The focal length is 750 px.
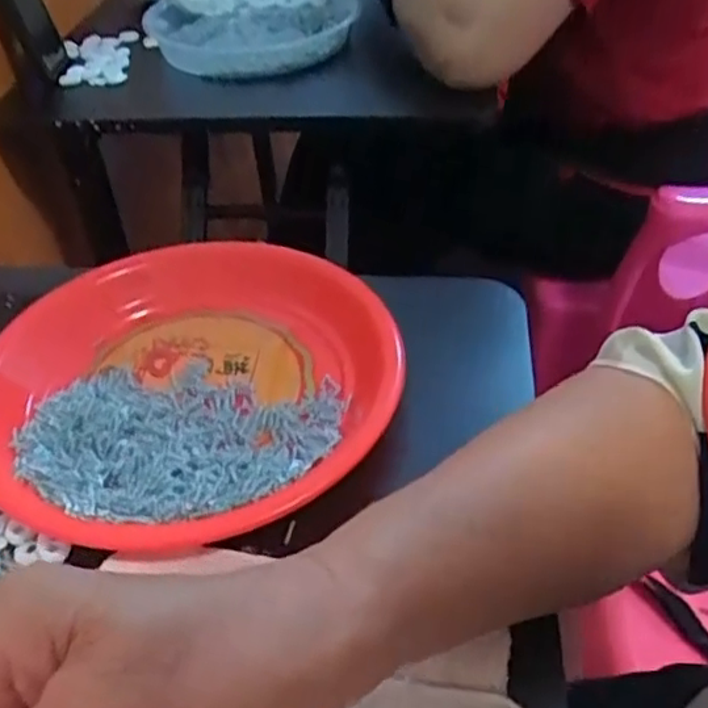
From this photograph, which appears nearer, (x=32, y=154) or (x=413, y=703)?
(x=413, y=703)

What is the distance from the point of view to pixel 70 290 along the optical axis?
18.21 inches

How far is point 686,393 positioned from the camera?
0.311 metres

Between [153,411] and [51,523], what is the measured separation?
8.6 cm

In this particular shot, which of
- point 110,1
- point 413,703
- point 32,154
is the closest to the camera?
point 413,703

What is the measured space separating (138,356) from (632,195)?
0.614 m

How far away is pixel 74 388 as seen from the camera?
43.0 cm

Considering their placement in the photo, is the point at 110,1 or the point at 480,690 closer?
the point at 480,690

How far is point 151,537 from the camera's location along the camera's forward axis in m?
0.334

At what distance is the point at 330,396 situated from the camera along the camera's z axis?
415 mm

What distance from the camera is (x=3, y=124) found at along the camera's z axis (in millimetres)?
759

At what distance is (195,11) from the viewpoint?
2.885ft

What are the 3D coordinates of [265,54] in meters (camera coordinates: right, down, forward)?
(-0.089, -0.304, 0.760)

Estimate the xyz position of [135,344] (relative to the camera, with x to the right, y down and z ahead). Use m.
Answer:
(-0.132, -0.006, 0.456)

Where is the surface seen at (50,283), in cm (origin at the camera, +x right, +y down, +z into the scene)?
(-21.4, -5.0, 53.2)

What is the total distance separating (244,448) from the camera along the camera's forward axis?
0.385m

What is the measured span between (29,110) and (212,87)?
0.607ft

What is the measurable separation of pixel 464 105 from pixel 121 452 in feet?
1.577

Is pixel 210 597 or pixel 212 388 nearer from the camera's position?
pixel 210 597

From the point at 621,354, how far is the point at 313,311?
196 mm

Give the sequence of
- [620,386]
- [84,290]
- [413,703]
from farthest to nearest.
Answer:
[84,290], [620,386], [413,703]

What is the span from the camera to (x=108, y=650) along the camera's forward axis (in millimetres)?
184

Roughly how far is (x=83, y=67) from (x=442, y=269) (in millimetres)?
447
